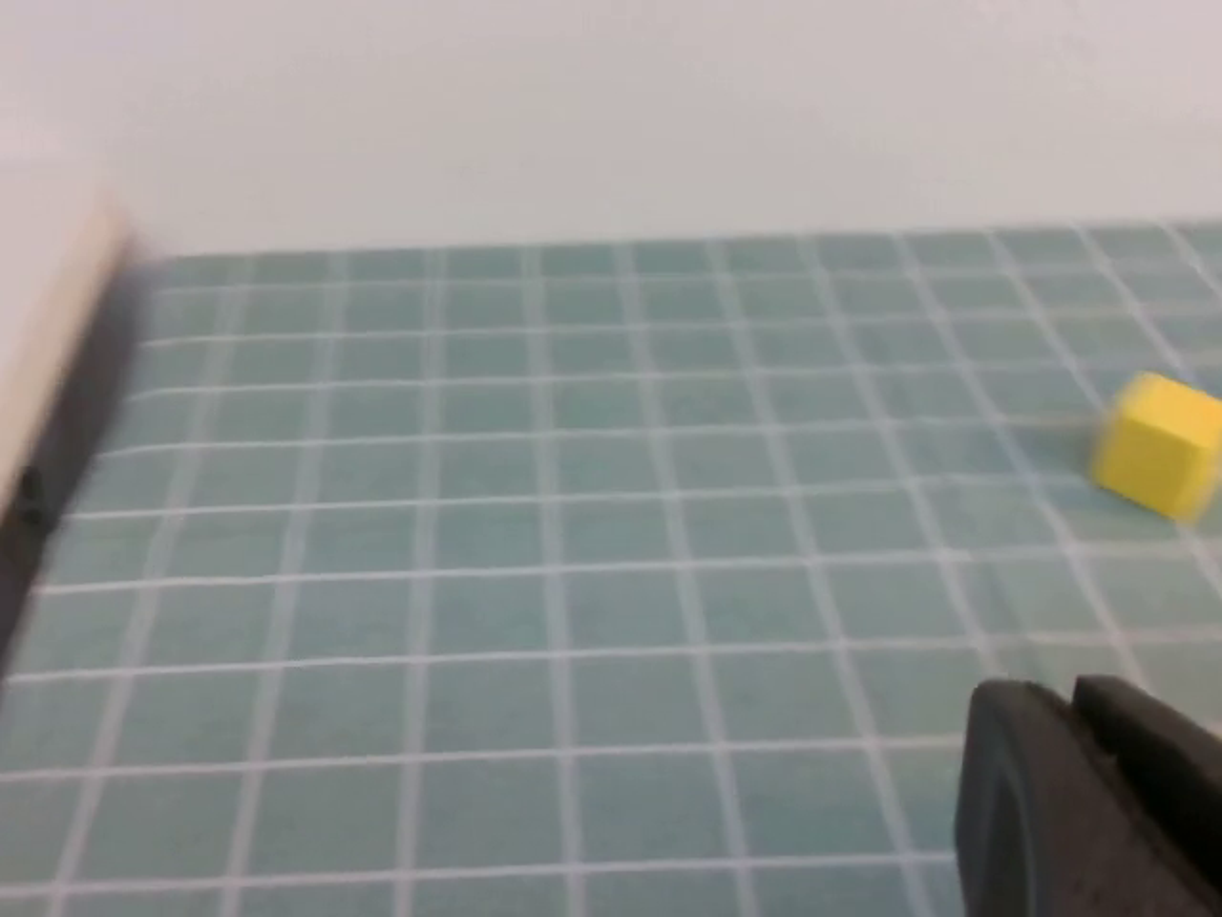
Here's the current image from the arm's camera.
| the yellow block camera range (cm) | 43.5 |
